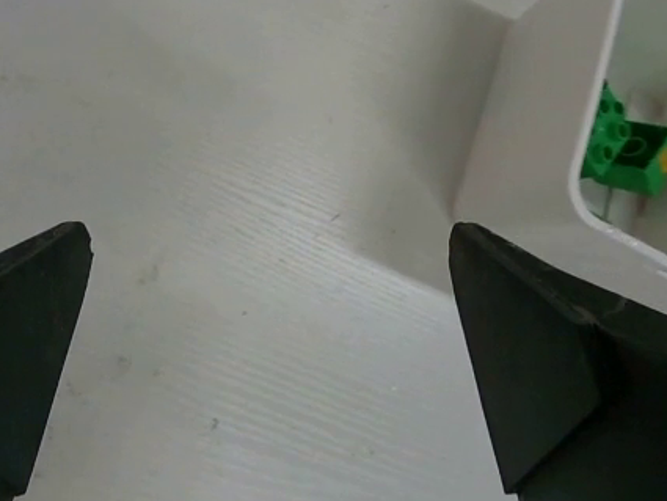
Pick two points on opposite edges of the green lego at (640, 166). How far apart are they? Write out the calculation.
Physical size ≈ 3.6 cm
Edges: (627, 190), (663, 126)
Apparent size = √((663 − 627)² + (190 − 126)²) = 73 px
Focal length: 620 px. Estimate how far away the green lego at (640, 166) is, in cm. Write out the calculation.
Distance from the camera = focal length × physical size ÷ apparent size = 620 × 3.6 ÷ 73 = 30.6 cm
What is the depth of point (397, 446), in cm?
26.6
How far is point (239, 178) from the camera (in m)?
0.263
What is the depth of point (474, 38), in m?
0.320
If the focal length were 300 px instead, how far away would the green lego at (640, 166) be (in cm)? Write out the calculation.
Distance from the camera = focal length × physical size ÷ apparent size = 300 × 3.6 ÷ 73 = 14.8 cm
